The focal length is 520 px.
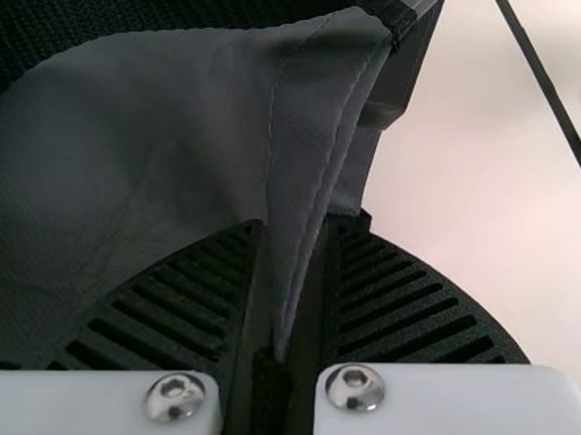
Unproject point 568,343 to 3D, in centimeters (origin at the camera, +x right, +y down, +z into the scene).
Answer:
(22.7, 10.3, 40.8)

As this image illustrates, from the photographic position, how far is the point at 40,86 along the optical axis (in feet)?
0.758

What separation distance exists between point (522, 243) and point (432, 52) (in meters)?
0.188

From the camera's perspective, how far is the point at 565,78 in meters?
0.501

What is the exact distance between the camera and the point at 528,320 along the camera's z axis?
0.402 metres

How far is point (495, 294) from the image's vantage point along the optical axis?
1.312 ft

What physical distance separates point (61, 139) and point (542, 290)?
0.371 meters

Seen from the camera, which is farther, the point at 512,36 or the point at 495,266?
the point at 512,36

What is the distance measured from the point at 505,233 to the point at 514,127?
4.27 inches

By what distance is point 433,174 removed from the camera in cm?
41.4

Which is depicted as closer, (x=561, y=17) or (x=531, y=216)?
(x=531, y=216)

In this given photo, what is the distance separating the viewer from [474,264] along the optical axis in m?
0.402

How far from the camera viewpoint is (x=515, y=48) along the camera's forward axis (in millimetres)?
490

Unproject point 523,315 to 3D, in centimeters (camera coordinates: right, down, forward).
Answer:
(18.6, 7.9, 40.2)

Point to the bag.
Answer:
(108, 133)

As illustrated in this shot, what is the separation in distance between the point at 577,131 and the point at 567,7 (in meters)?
0.160

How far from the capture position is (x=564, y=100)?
49.0 centimetres
